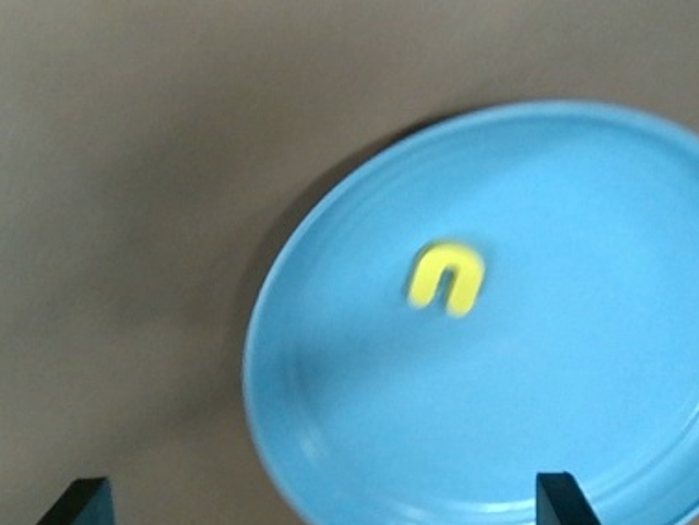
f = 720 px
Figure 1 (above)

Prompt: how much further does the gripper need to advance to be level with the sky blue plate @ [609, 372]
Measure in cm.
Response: 11.3 cm.

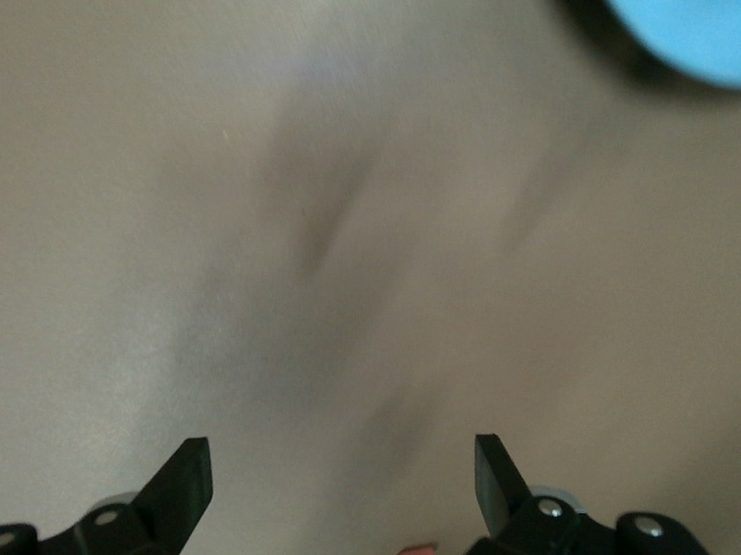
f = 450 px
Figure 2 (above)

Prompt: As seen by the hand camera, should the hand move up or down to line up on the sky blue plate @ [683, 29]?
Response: Up.

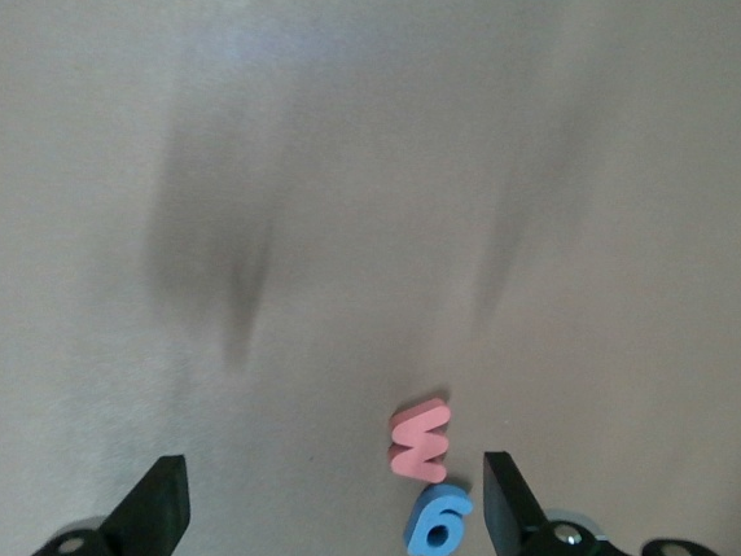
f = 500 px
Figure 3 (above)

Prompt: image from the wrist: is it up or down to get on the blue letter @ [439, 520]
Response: Down.

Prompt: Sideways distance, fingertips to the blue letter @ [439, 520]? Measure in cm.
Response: Right: 4.2 cm.

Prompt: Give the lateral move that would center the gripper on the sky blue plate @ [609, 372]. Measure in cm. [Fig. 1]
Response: Right: 10.4 cm.

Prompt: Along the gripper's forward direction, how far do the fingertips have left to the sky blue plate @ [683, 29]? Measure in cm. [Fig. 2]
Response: 3.8 cm.

